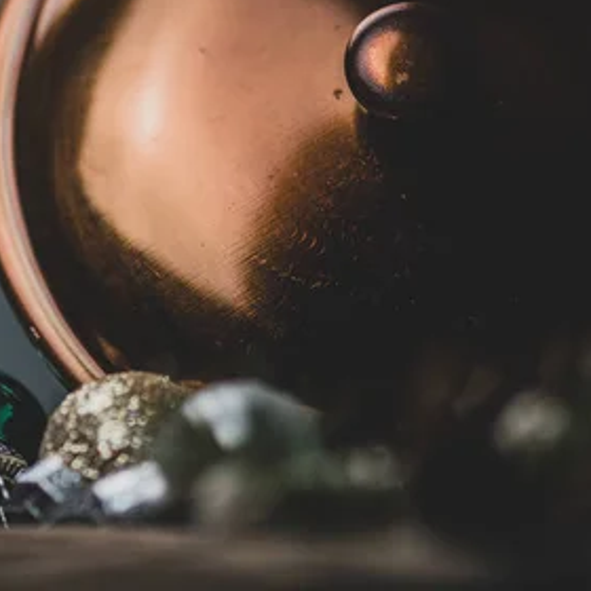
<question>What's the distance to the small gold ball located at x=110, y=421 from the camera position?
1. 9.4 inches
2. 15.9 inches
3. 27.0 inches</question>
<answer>2</answer>
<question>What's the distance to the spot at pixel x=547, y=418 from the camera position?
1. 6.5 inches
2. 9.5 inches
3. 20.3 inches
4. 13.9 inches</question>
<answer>4</answer>
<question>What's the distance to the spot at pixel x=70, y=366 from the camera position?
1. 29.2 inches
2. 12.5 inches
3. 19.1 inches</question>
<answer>3</answer>
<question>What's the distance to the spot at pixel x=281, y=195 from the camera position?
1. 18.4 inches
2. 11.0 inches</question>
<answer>1</answer>
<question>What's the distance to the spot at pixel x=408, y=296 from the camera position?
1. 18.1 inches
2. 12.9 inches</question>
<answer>1</answer>
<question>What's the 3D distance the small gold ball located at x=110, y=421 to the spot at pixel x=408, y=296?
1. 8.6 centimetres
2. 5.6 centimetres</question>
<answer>1</answer>
